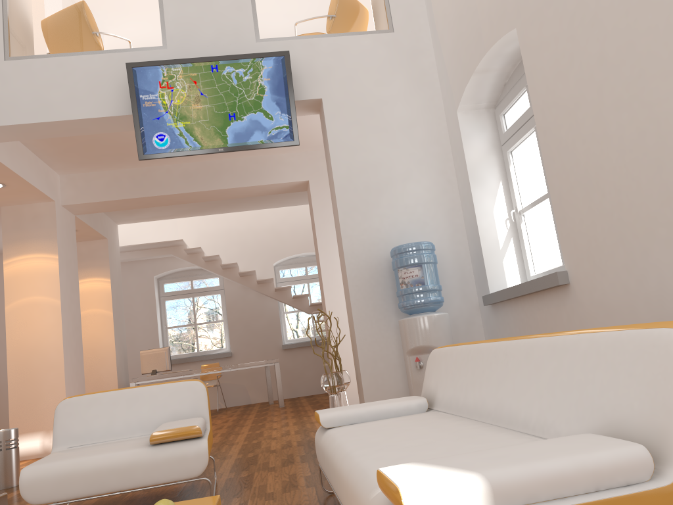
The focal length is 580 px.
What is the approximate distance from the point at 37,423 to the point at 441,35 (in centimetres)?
603

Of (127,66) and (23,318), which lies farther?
(23,318)

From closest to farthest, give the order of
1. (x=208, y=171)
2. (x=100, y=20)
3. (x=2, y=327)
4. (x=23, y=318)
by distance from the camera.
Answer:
1. (x=100, y=20)
2. (x=23, y=318)
3. (x=208, y=171)
4. (x=2, y=327)

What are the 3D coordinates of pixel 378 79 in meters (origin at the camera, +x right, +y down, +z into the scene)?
(0.39, -1.61, 5.41)

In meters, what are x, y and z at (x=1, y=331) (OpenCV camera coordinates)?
(-6.17, 1.45, 10.74)

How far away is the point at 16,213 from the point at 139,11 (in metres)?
3.22

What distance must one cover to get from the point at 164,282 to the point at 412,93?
7.63 m

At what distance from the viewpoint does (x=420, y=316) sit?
15.0 ft

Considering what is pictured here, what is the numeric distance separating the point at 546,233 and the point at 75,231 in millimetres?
5981

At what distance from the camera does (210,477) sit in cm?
392

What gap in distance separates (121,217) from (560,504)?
31.1 feet

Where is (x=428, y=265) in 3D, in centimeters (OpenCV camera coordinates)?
(74, 11, 470)

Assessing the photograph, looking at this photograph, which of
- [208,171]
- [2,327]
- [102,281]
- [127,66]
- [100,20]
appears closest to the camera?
[127,66]

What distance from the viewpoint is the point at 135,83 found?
4.95 m

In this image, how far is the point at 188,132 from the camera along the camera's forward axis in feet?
16.5

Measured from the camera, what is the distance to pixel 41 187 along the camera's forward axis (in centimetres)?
674

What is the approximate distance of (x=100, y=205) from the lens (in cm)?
757

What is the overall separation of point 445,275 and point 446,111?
1.52 metres

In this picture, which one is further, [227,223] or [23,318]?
[227,223]

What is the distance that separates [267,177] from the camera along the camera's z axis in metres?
7.67

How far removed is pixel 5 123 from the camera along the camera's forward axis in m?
5.00

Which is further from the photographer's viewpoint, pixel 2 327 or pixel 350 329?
pixel 2 327

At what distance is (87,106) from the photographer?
5100 mm
